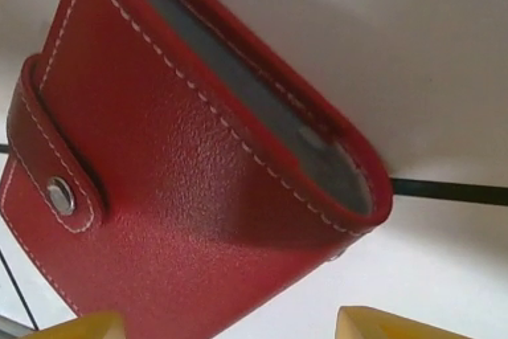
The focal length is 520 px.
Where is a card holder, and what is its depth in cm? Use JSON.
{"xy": [179, 204], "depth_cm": 10.8}
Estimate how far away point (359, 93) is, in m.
0.098
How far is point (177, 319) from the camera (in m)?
0.131
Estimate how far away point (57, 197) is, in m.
0.126
